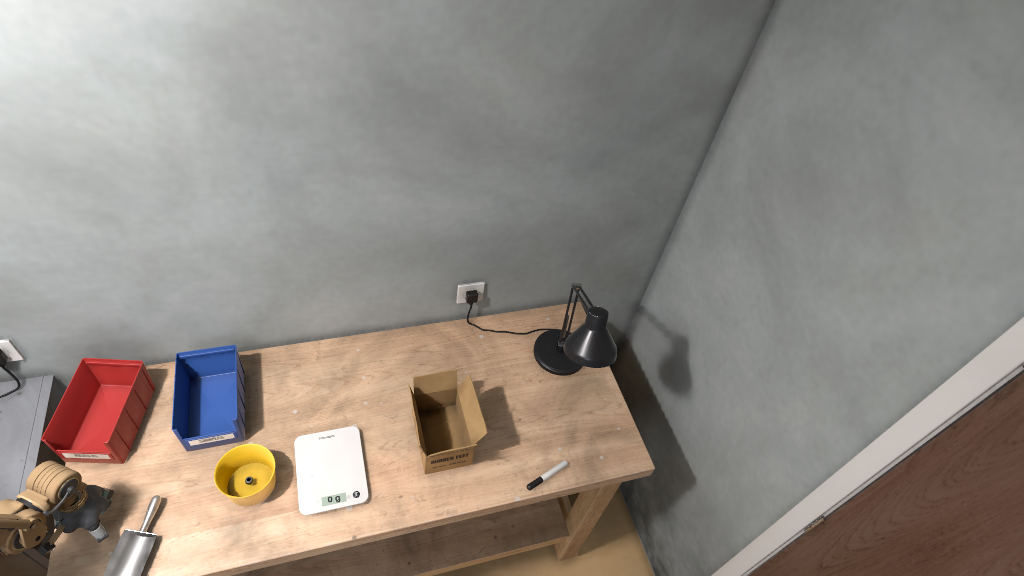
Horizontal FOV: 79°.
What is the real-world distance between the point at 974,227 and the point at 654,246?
3.319 feet

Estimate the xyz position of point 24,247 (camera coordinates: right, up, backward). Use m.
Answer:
(-1.072, 0.089, -1.373)

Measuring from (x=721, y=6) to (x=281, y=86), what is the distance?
974 millimetres

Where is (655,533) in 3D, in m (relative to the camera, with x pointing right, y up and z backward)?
(0.548, -0.938, -2.385)

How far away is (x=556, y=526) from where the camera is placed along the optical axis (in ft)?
7.418

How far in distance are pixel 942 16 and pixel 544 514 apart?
1.879 meters

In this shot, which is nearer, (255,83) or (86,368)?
(255,83)

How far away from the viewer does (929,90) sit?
1.109m

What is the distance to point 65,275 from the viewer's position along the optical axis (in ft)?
4.792

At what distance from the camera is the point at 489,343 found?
197.2cm

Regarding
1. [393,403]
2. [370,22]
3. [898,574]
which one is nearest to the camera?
[370,22]

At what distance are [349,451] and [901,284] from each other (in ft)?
4.415

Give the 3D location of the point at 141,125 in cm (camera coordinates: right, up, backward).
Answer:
(-73.5, 32.2, -123.8)

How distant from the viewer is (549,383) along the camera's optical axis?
6.244 feet

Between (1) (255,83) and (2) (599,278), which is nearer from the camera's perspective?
(1) (255,83)

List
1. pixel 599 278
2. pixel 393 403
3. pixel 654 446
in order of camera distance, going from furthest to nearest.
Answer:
1. pixel 654 446
2. pixel 599 278
3. pixel 393 403

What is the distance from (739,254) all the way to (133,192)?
1.471 meters

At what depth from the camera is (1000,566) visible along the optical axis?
1.100 meters

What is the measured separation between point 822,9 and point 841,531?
1167 millimetres

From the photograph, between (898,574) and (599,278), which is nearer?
(898,574)

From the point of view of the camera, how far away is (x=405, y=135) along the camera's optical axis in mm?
1430

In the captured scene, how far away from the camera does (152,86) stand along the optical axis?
1186 millimetres

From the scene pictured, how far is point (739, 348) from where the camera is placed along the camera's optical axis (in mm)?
1733
